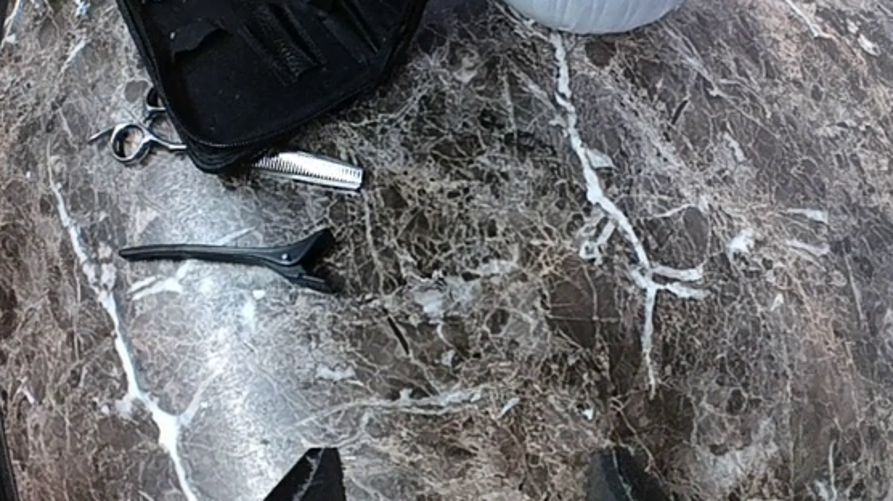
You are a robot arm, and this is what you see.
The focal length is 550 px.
Input: Which direction, right or left, would the toothed silver blade travel in this view if relocated to the gripper's other side?
Output: right
Input: From the camera's view, which side of the gripper, right or left, is opposite the side the toothed silver blade is on?
Output: right
